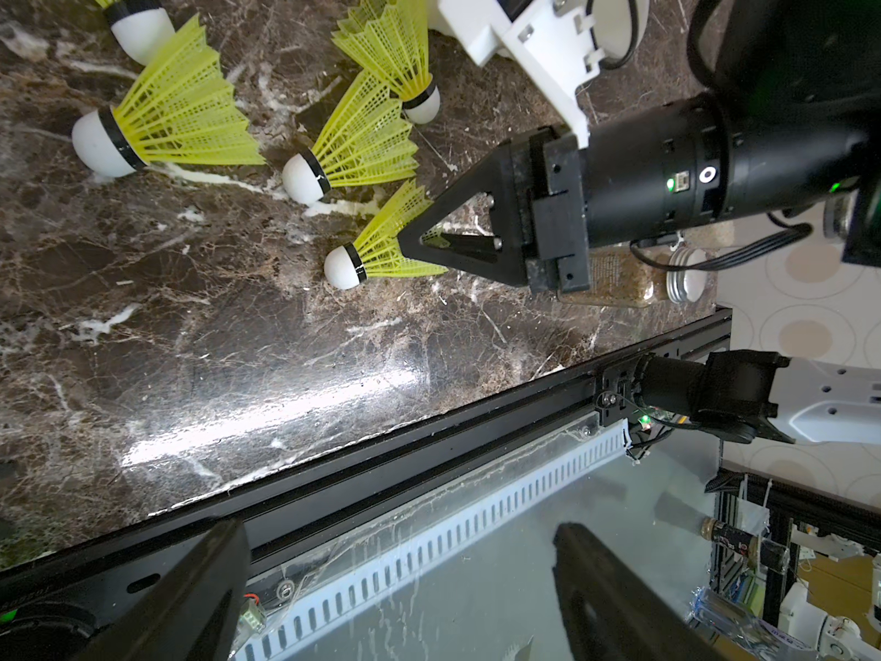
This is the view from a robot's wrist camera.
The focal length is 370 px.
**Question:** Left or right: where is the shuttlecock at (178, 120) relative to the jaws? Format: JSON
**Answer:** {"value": "left"}

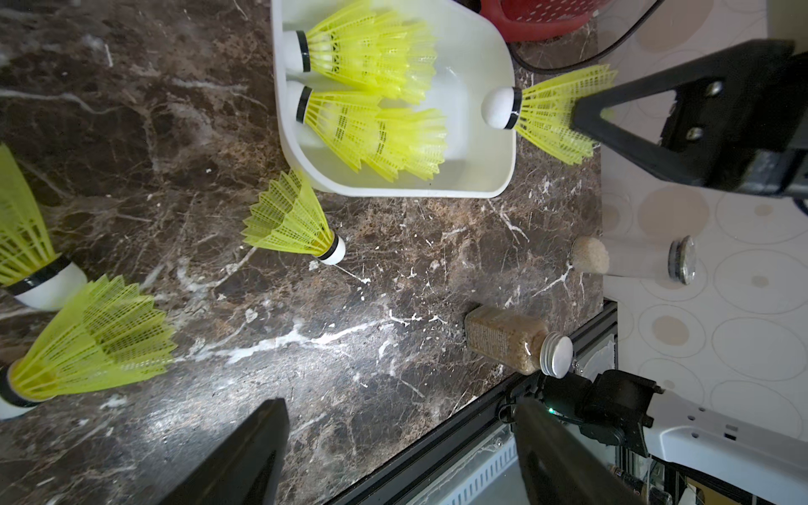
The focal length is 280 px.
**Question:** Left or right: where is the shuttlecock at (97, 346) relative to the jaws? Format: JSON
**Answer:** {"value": "left"}

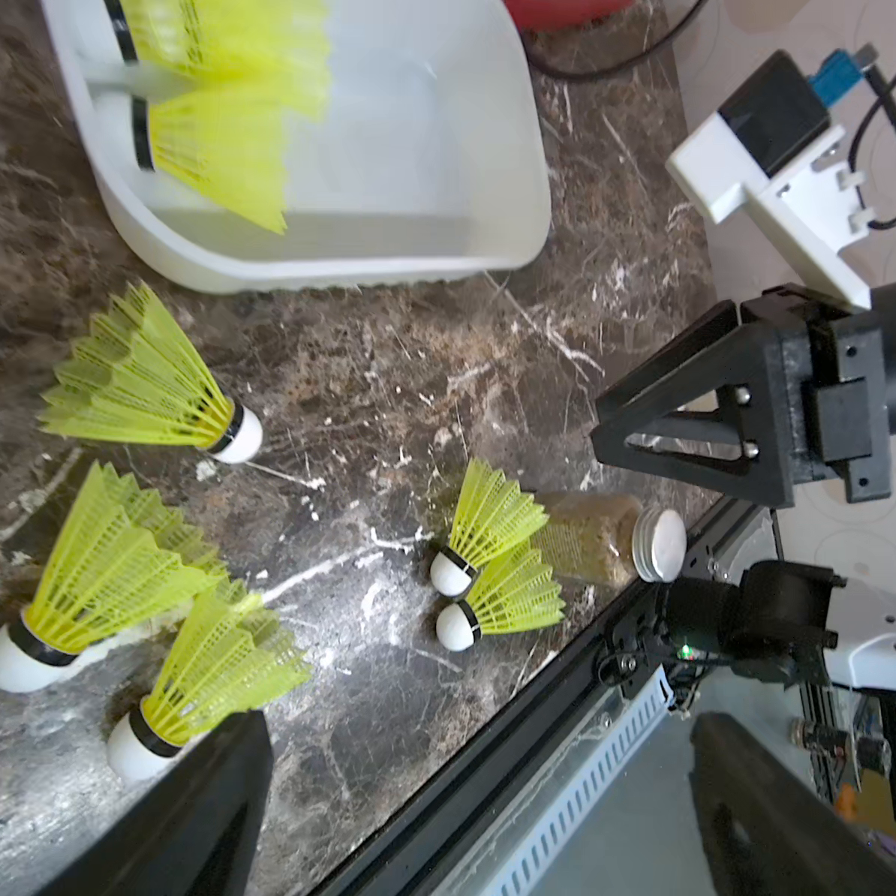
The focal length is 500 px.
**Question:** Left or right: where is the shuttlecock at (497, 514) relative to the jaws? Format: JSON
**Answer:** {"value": "right"}

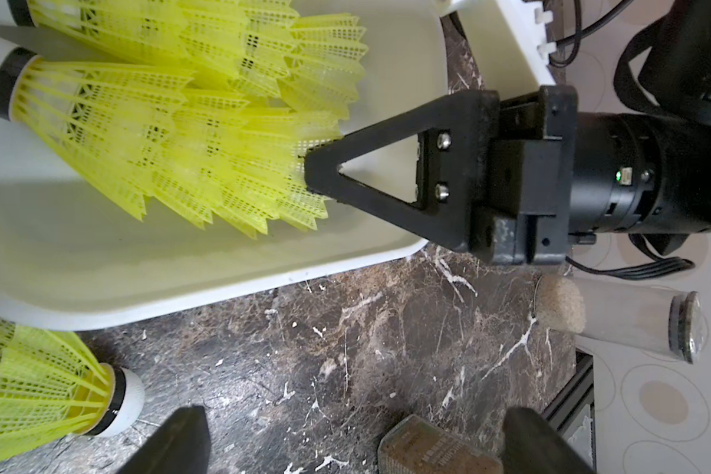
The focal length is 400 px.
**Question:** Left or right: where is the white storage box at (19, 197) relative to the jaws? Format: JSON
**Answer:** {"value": "left"}

